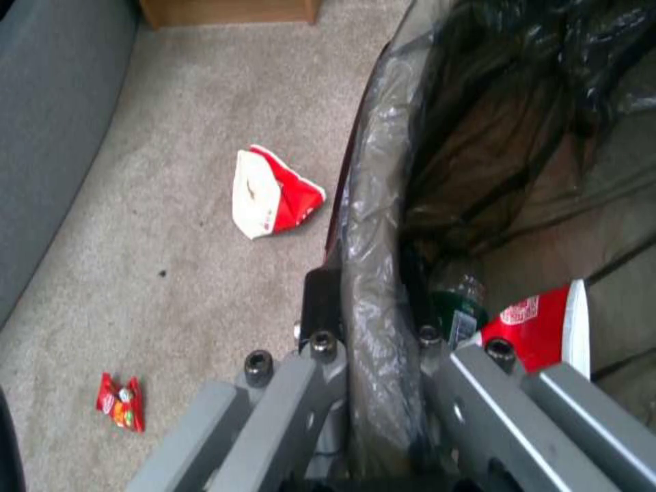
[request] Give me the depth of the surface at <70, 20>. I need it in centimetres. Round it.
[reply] 56 cm.
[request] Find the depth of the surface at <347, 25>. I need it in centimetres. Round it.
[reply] 73 cm.
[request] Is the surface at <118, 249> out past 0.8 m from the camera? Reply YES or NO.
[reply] NO.
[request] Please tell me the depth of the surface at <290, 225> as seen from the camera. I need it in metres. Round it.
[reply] 0.52 m.
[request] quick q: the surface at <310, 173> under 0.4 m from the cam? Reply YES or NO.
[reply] NO.
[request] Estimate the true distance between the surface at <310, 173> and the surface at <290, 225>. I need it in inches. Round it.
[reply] 4 in.
